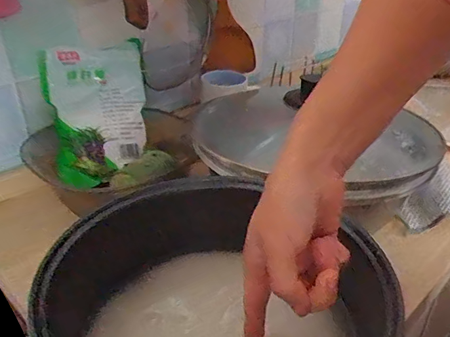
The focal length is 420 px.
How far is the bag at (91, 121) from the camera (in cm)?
59.4
